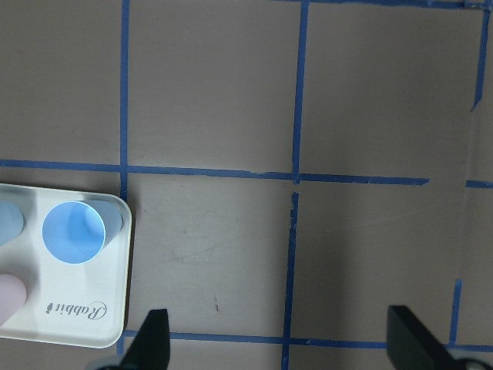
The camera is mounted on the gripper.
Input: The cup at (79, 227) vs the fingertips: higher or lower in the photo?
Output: Higher.
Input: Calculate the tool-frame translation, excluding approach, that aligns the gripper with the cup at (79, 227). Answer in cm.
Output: Left 24.5 cm, down 3.6 cm.
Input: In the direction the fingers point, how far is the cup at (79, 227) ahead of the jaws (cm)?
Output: 32.2 cm.
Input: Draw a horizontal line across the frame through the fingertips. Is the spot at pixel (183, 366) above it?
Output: No.
